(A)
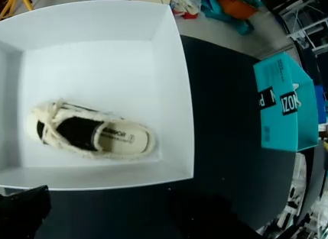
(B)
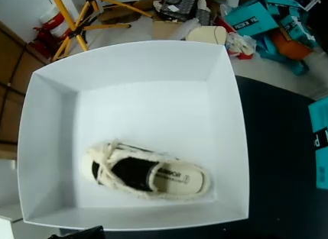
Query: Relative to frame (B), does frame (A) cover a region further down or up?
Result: down
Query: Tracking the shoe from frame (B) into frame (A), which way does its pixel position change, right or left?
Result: left
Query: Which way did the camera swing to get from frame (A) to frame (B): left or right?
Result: left
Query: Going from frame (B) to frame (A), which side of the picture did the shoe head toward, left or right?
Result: left
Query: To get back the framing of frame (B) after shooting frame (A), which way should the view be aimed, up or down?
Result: up
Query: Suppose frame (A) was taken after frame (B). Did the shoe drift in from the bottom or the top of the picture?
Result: the bottom
